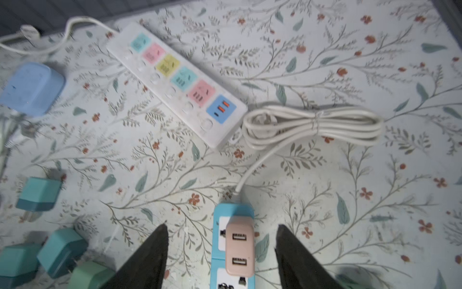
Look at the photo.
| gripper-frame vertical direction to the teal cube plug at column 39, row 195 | down |
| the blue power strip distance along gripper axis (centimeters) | 7.7 |
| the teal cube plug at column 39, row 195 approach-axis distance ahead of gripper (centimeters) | 12.8 |
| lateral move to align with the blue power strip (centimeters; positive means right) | 0.7 |
